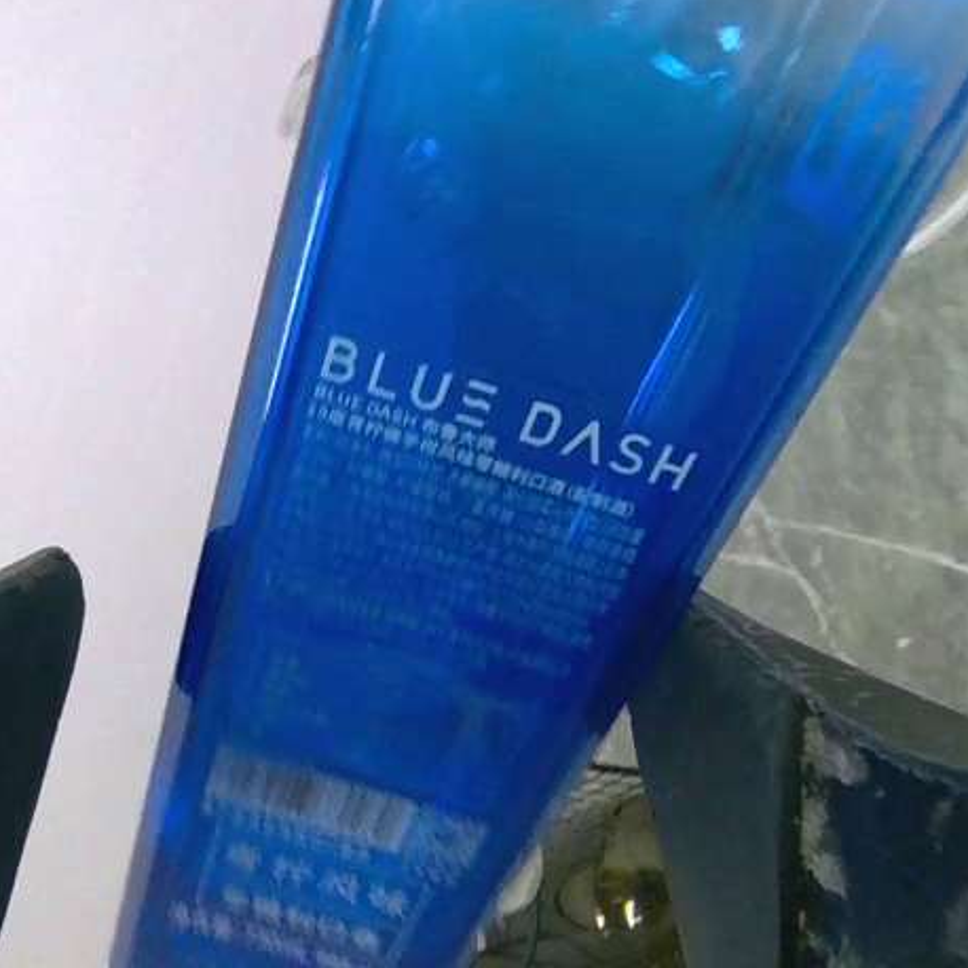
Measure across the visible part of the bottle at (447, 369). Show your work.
Real size ≈ 6.0 cm
Edge pixels: (273, 264), (724, 536)
Apparent size = √((724 - 273)² + (536 - 264)²) = 527 px
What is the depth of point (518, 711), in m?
0.12
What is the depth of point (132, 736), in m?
0.56
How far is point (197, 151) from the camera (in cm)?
65.4
